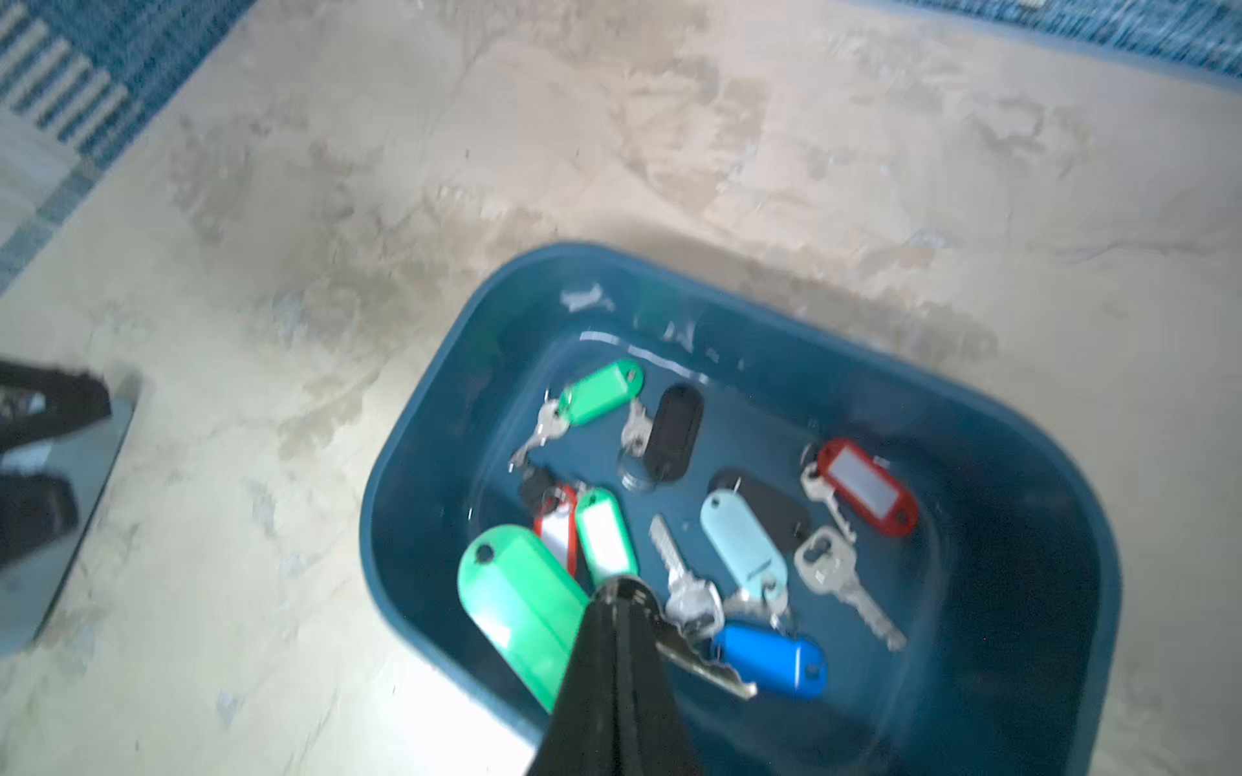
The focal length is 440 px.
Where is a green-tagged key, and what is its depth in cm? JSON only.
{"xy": [601, 524], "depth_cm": 21.7}
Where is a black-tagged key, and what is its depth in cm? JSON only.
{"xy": [679, 416], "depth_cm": 22.9}
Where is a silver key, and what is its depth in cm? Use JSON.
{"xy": [825, 559], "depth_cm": 20.1}
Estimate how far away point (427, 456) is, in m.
0.201
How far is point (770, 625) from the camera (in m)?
0.199
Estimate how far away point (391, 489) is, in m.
0.185
